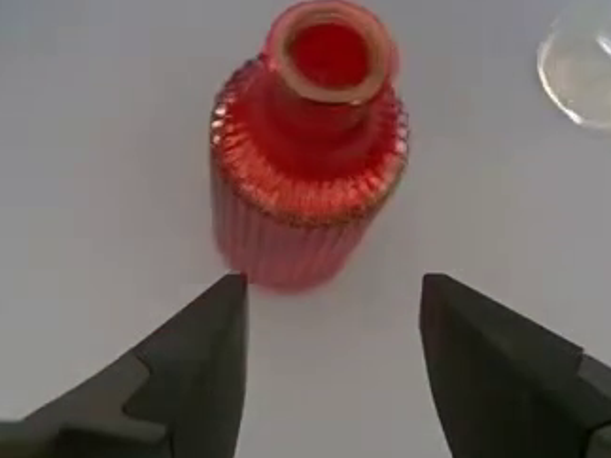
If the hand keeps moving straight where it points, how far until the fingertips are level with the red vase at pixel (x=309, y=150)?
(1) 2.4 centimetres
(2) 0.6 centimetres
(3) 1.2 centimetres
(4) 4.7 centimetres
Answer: 4
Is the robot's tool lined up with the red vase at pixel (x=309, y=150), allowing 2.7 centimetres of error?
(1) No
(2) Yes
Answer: 2
